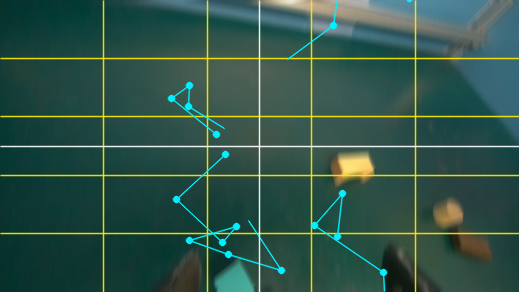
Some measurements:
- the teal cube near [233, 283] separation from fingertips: 15.3 centimetres
